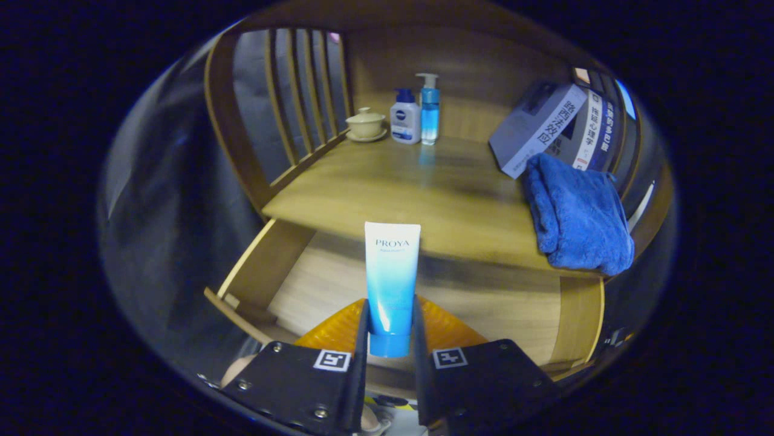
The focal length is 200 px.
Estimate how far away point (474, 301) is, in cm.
26.2
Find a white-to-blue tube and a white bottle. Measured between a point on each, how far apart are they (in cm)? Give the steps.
White-to-blue tube: pixel (390, 238), depth ≈ 13.1 cm
White bottle: pixel (404, 111), depth ≈ 31.6 cm
Offset in the image plane ≈ 26.0 cm
Depth offset = 31.6 − 13.1 = 18.5 cm
Total distance = √(offset in the image plane² + depth offset²) = √(26.0² + 18.5²) = 31.9 cm
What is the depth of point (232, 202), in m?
0.508
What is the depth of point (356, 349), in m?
0.075
